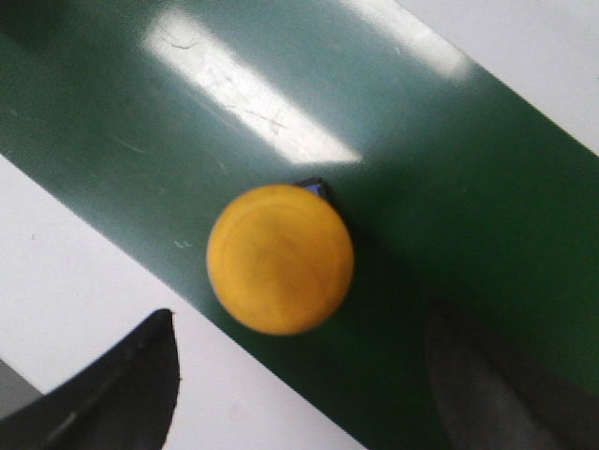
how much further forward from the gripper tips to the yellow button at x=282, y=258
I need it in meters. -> 0.009 meters.
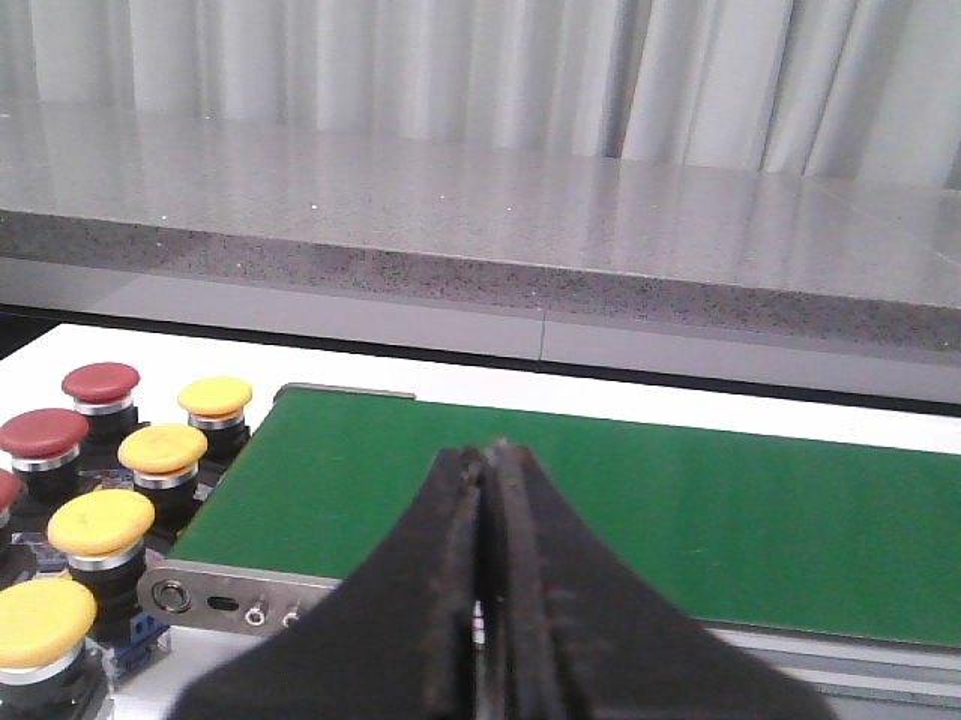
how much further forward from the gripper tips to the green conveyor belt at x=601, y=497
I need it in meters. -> 0.202 meters.
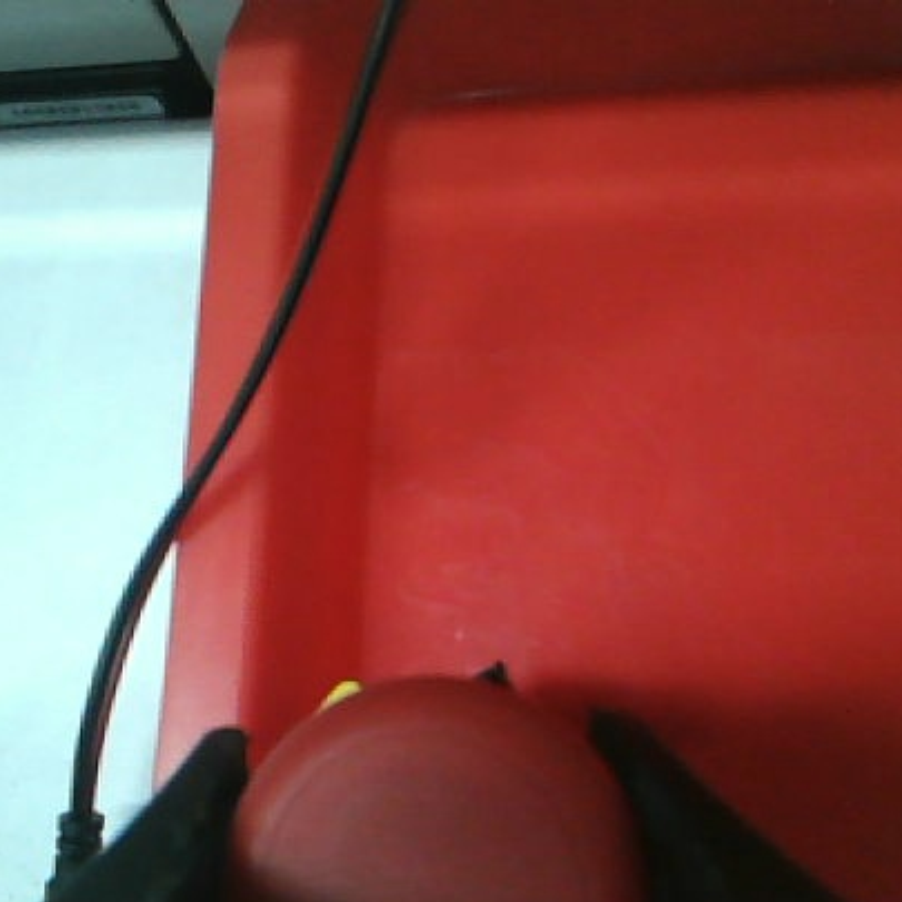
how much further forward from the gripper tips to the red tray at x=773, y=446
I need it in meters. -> 0.076 meters.
